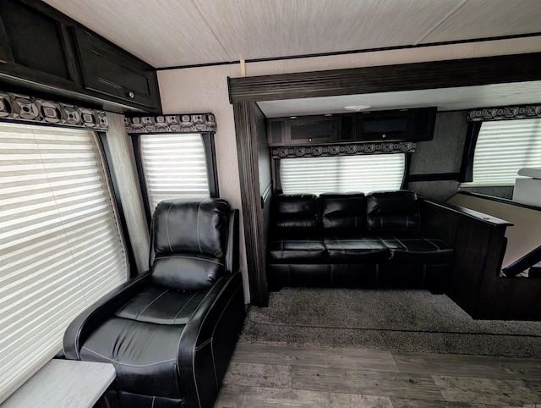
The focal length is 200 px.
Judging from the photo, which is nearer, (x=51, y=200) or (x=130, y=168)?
(x=51, y=200)

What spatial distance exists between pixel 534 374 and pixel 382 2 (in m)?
2.60

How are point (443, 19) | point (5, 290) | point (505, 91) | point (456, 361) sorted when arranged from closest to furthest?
point (5, 290)
point (443, 19)
point (456, 361)
point (505, 91)

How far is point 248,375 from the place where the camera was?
4.75 ft

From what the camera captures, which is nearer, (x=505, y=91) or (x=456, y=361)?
(x=456, y=361)

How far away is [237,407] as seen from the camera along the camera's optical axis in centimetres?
125

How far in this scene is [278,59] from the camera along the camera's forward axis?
5.38ft

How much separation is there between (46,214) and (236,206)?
51.7 inches

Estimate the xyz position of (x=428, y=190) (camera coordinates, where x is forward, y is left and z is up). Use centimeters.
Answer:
(291, -235, 21)

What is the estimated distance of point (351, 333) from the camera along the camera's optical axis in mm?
1755

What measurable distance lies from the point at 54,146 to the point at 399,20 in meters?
2.39

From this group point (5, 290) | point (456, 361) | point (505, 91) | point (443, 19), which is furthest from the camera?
point (505, 91)

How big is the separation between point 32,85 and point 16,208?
67 centimetres

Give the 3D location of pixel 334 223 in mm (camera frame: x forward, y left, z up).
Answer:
(2746, -898, -279)

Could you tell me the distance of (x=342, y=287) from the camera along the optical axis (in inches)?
92.4

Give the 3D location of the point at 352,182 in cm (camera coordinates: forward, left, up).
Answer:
(304, -127, 34)

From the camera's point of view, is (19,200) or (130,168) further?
(130,168)

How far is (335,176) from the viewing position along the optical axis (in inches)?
120

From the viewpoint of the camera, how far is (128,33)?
1.22 m

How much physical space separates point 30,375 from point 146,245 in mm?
1038

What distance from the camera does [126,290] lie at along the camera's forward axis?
4.87ft

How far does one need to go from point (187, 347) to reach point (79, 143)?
5.47 feet

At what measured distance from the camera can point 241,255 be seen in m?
2.07
